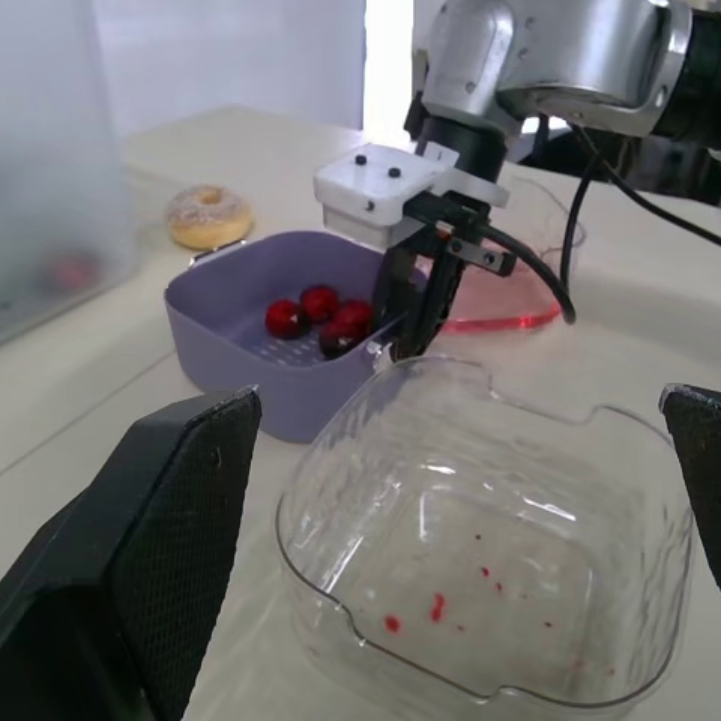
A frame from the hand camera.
Q1. The bowl at (487,549) or the red cherry at (286,322): which one is farther away from the camera?
A1. the red cherry

Q2. Jaw opening for the red cherry at (286,322) in inches?
A2. 1.1 in

